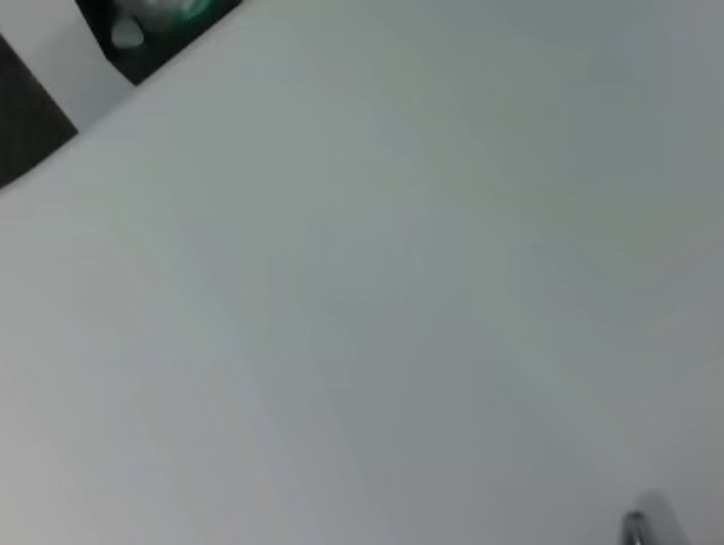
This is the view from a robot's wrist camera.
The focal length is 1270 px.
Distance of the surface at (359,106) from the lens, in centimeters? The depth is 20.8 cm.
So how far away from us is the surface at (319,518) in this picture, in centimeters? 20.6 cm or so.
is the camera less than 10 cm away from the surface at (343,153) nope
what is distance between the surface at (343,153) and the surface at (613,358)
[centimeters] roughly 5.5 cm
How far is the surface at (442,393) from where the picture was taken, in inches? The surface at (442,393) sits about 8.1 in away.
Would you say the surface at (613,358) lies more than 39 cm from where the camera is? nope
